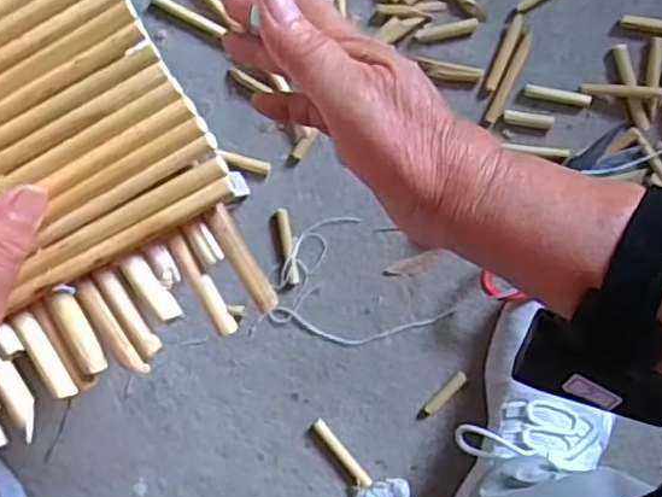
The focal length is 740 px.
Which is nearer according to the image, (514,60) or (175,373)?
(514,60)

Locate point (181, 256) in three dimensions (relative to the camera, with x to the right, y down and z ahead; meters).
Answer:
(-0.063, 0.004, 0.324)

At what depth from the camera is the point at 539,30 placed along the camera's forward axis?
52.5 centimetres

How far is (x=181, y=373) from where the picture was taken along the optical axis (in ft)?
1.945

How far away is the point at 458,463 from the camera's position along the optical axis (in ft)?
1.878

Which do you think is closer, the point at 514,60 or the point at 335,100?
the point at 335,100

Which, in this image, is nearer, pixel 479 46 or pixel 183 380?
pixel 479 46

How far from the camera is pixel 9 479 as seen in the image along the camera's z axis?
2.002 feet

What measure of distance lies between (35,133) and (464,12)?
0.329 metres

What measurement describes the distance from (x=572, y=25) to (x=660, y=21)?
2.42 inches

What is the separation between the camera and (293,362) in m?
0.581

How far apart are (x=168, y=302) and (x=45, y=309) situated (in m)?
0.053

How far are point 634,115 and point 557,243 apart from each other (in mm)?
306

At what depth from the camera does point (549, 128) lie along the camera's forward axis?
0.526m

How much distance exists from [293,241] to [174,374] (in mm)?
144

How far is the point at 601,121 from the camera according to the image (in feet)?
1.728

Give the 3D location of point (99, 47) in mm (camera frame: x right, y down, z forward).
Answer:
(-91, -79, 307)

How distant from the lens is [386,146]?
27.5 centimetres

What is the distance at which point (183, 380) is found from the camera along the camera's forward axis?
59.4cm

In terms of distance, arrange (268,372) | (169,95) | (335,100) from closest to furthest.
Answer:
(335,100), (169,95), (268,372)

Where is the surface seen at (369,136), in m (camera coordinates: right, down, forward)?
(0.015, -0.041, 0.276)

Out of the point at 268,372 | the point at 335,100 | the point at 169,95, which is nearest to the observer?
the point at 335,100

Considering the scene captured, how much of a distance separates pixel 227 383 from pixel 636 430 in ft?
1.074
